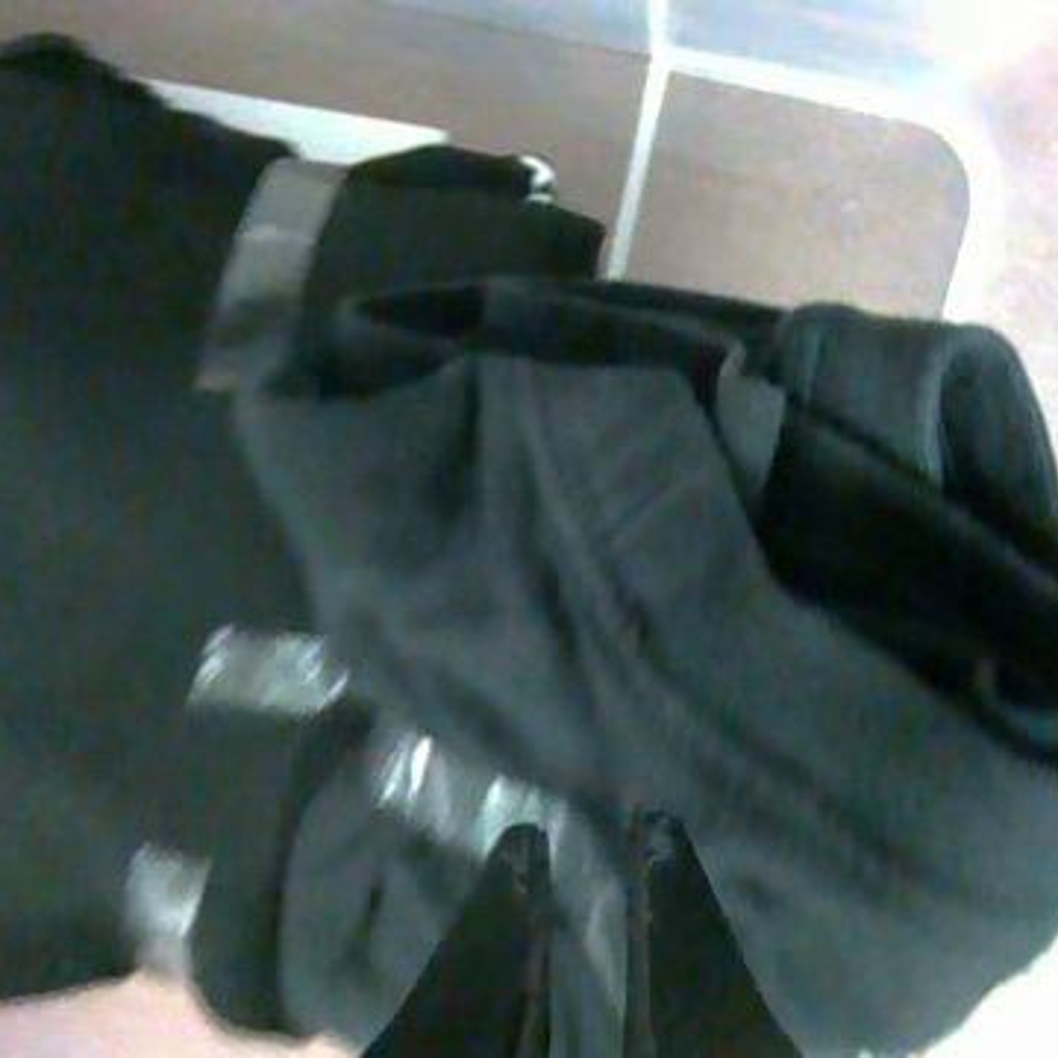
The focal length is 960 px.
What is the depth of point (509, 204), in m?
0.160
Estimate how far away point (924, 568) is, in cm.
10.9
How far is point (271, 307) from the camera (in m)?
0.155
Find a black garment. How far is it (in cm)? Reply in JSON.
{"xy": [841, 674], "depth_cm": 10.2}
